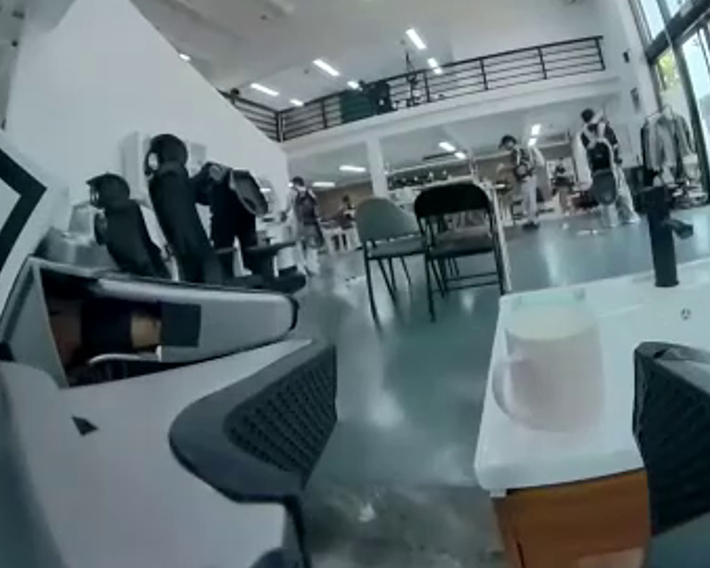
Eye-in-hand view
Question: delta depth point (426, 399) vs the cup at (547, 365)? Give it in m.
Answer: approximately 0.94 metres

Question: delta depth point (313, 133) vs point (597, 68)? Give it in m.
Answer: approximately 2.90 metres

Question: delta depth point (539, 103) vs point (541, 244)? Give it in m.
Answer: approximately 1.22 metres

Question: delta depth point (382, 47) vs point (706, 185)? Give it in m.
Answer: approximately 3.51 metres

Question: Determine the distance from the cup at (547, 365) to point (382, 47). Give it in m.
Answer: approximately 7.50 metres

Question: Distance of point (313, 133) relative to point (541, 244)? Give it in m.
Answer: approximately 5.45 metres

